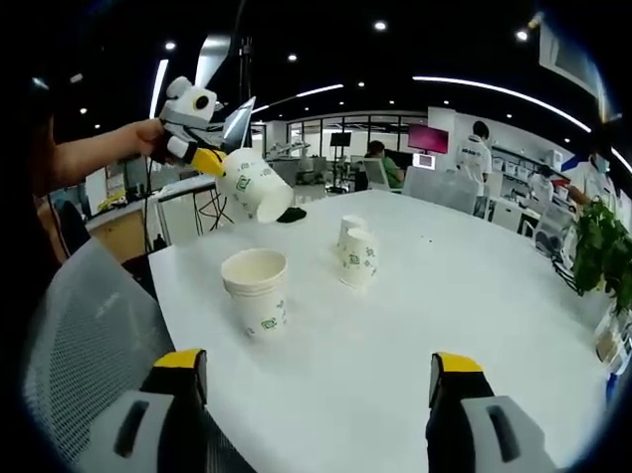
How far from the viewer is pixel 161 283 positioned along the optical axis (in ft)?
1.075

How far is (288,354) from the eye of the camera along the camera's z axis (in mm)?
214

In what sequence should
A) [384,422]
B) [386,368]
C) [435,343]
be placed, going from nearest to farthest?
[384,422] < [386,368] < [435,343]

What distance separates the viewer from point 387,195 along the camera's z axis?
1105 millimetres

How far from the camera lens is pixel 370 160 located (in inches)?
84.85

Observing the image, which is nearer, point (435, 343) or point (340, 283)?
point (435, 343)

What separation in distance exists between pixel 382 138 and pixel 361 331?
575.6 centimetres

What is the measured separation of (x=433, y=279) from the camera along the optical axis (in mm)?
354

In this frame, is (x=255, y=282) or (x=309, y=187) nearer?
(x=255, y=282)

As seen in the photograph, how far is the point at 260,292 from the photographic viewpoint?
191mm

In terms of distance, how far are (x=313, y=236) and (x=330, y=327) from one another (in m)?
0.309

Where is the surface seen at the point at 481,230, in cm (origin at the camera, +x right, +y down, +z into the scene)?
(68.1, -4.3, 66.5)

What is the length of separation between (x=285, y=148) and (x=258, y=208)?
5.306 metres

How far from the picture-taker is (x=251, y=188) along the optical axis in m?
0.218

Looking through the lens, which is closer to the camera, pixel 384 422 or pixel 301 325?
pixel 384 422

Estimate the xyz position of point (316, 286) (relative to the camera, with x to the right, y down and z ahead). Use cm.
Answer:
(0.2, 8.4, 34.1)

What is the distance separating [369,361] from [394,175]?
2.271m

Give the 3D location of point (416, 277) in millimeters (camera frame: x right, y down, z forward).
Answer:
(194, 77, 363)

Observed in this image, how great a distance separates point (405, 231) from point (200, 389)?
62.9 centimetres

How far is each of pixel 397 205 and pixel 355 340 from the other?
2.586ft

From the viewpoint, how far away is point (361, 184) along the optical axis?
4213mm

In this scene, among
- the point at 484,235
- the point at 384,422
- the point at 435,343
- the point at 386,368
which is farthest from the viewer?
the point at 484,235

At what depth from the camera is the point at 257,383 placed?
0.571 ft
